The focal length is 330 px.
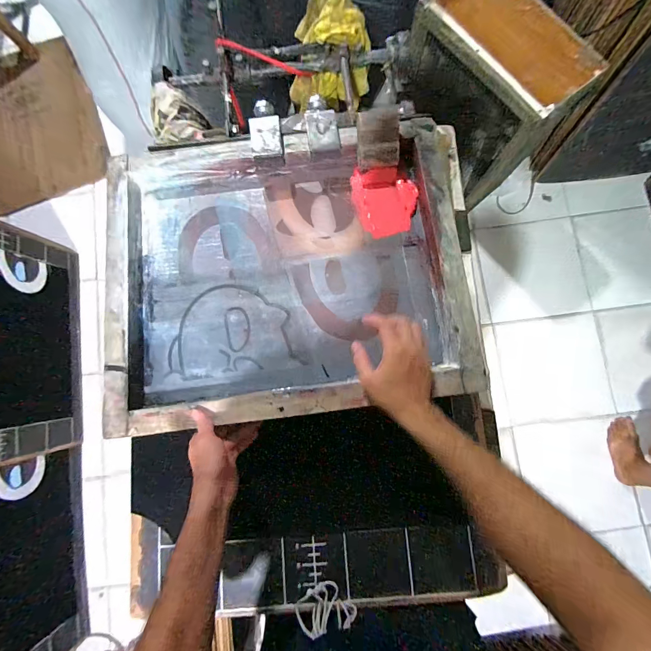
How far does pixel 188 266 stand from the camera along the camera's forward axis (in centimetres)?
57.7

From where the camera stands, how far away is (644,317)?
1298 millimetres

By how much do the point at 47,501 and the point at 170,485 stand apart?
1.091m

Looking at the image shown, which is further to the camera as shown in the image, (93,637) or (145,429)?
(93,637)

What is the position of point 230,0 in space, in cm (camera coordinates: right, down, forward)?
(-25.3, -86.6, 87.4)

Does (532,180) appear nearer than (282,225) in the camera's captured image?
No

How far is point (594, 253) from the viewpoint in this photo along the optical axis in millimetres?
1343

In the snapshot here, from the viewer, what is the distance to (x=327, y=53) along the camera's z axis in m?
0.620

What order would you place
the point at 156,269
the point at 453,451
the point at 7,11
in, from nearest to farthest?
the point at 453,451
the point at 156,269
the point at 7,11

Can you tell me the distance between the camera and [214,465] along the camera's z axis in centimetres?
42.4

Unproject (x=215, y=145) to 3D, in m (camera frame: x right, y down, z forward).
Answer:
(-0.193, -0.316, 0.576)

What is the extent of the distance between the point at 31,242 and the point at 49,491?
0.933 m

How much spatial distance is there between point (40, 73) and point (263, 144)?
73.53 inches

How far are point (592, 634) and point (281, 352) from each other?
0.450 metres

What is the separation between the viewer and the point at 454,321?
1.657 ft

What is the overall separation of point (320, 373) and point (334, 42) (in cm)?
60.5

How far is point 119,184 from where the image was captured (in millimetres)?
571

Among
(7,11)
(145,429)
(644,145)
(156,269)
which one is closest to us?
(145,429)

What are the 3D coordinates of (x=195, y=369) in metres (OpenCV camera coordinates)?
(-0.215, 0.073, 0.544)

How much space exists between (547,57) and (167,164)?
1.010 m

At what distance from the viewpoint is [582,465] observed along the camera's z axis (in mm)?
1269

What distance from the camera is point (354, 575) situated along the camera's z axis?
1.724 ft

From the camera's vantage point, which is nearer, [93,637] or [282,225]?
[282,225]
